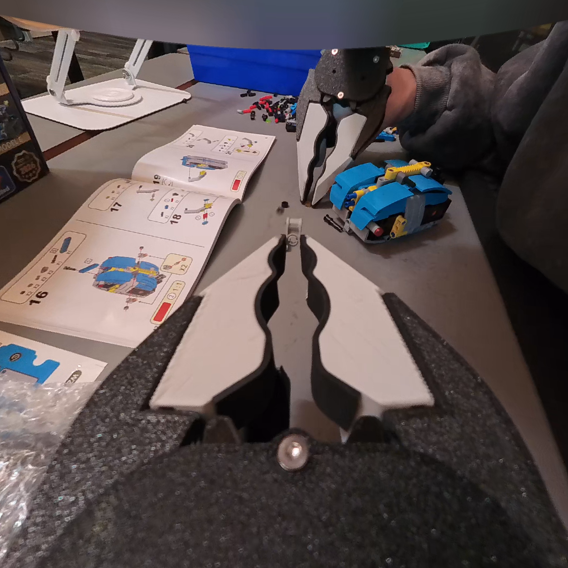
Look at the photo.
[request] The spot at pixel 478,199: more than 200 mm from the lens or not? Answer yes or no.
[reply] yes
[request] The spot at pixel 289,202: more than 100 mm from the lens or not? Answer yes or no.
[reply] yes
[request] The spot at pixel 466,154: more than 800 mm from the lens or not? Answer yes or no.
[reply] no
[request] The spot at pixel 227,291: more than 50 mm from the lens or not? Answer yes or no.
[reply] yes
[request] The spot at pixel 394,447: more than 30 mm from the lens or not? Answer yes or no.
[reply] yes
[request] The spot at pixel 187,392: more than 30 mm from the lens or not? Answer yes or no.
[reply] yes
